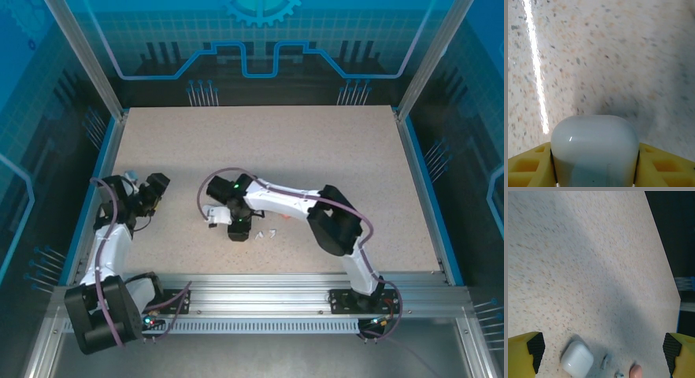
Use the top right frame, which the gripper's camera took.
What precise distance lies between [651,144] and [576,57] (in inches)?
3.61

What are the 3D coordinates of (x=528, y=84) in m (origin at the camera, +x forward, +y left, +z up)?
(0.112, 0.055, 0.007)

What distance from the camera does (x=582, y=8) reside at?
96 mm

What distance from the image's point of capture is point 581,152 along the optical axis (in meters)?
0.067

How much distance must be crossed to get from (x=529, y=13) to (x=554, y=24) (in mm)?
18

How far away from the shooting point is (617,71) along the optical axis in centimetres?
10.9

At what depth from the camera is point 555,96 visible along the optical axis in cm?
11.4

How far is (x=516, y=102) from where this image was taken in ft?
0.381

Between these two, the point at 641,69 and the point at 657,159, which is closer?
the point at 657,159

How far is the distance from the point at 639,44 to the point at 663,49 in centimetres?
1.6

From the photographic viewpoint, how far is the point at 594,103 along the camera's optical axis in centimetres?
11.6

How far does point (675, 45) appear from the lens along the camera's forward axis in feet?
0.338

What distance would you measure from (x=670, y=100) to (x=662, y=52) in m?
0.036

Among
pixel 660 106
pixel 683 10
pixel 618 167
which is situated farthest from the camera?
pixel 660 106

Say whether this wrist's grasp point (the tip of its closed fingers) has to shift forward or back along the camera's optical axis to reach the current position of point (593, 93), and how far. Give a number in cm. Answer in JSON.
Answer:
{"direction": "forward", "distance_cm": 2.1}

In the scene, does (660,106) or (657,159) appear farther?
(660,106)

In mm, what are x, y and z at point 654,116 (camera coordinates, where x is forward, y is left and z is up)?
(119, -41, -18)

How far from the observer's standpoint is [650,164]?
0.067 metres

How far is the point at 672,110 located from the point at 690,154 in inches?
1.79

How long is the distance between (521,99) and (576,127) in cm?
7.1

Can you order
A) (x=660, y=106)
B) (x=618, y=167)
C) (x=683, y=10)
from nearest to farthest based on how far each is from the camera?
(x=618, y=167) < (x=683, y=10) < (x=660, y=106)

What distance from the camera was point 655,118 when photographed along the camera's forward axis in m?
0.120

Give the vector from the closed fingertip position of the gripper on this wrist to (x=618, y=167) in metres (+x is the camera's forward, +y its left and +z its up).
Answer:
(-0.025, -0.011, 0.002)

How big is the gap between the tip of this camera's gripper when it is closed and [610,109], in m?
0.036

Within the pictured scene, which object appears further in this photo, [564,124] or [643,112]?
[643,112]

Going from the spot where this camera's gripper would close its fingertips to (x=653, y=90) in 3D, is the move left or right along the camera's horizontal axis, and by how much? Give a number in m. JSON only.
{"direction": "right", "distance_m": 0.041}

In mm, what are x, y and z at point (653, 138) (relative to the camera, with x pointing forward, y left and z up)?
(126, -43, -37)
